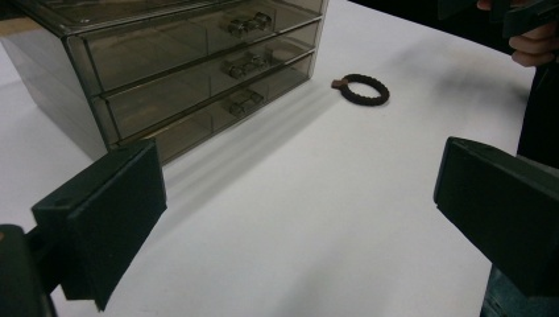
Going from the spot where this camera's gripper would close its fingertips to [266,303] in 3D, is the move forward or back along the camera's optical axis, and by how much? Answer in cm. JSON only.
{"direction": "forward", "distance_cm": 4.2}

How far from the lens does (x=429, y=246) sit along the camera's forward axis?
0.193 m

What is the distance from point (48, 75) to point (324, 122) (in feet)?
0.703

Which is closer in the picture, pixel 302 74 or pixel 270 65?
pixel 270 65

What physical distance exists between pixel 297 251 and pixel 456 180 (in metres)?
0.123

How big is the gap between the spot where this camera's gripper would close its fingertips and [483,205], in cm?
6.0

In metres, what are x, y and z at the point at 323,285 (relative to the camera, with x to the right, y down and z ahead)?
(0.025, 0.073, 0.164)

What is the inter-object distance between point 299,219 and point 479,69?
1.358 ft

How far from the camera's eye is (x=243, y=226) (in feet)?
0.609

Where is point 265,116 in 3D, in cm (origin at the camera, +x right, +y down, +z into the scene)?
(-1.3, -4.0, 27.3)

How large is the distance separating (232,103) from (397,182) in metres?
0.151

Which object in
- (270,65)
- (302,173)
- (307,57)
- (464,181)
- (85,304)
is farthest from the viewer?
(307,57)

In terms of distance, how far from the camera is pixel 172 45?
16.8 centimetres

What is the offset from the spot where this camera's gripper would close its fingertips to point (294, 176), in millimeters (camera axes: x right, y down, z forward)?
(2, 12, 112)

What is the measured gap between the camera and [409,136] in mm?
282

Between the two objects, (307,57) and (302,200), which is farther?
(307,57)

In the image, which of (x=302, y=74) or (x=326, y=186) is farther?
(x=302, y=74)

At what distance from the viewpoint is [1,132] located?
0.718 ft

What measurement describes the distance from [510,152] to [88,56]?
35.8 centimetres

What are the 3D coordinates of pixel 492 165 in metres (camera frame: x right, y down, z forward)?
(0.047, 0.002, 0.063)

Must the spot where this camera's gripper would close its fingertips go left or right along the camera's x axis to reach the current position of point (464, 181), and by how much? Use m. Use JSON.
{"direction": "right", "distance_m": 0.036}

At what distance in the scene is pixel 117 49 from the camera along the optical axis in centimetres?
14.5

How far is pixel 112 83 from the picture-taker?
0.152 metres

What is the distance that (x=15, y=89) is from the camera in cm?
25.8

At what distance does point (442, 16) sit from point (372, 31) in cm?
15.5

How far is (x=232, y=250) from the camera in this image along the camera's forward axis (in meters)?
0.173

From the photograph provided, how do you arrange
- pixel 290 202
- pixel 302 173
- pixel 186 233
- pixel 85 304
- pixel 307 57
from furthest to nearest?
1. pixel 307 57
2. pixel 302 173
3. pixel 290 202
4. pixel 186 233
5. pixel 85 304
